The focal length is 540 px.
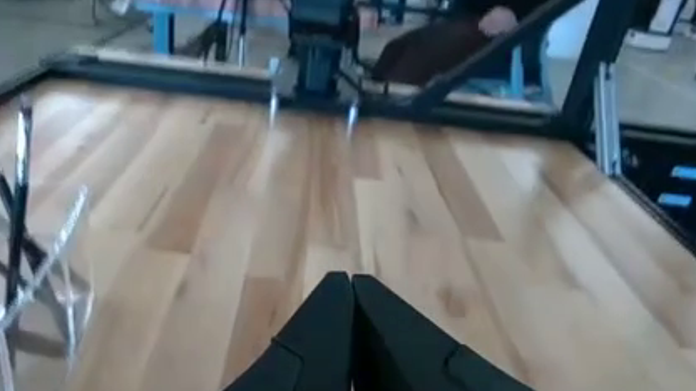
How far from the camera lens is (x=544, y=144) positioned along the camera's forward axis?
747mm

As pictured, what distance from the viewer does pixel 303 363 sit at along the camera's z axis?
0.067 metres

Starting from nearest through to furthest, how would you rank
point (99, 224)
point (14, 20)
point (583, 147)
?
1. point (99, 224)
2. point (583, 147)
3. point (14, 20)

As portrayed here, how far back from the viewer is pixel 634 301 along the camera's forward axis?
0.435 m

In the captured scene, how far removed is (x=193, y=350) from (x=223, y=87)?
490mm

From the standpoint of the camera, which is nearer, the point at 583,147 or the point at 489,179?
the point at 489,179

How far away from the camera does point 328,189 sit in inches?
21.02

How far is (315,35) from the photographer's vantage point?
710 millimetres

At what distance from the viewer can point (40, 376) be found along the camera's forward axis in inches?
10.92

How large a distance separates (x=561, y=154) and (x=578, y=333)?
1.264 ft

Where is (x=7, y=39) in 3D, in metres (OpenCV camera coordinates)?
(-2.268, -1.042, 3.446)

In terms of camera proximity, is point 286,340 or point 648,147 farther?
point 648,147

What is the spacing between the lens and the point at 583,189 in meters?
0.626

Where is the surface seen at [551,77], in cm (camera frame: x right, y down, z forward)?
(29.4, -17.2, 81.8)

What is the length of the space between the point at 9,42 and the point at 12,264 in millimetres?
3879

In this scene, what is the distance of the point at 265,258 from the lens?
1.353 ft

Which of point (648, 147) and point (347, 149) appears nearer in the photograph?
point (347, 149)

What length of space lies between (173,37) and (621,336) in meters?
1.670

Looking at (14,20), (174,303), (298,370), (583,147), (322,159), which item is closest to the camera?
(298,370)

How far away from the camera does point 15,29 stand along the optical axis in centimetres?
369.5

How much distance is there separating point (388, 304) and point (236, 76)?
74.0 centimetres

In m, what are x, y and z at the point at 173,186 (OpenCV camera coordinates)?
(-0.163, -0.008, 0.491)

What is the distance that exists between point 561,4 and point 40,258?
2.157ft
